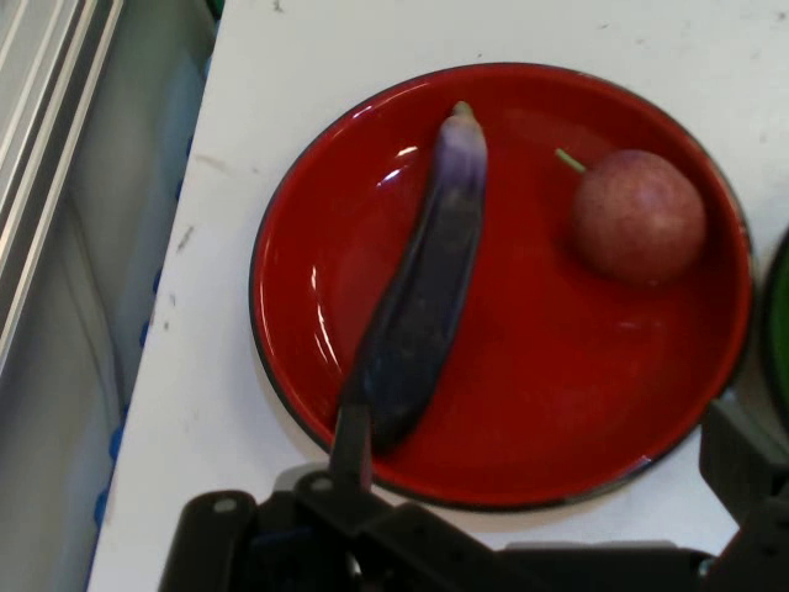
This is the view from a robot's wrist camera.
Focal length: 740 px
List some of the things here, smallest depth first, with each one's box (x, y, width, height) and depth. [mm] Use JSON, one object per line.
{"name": "round pink fruit", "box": [572, 150, 134, 135], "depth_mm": 339}
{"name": "purple eggplant", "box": [340, 102, 147, 351], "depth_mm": 342}
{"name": "red plate", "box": [250, 64, 502, 445], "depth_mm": 364}

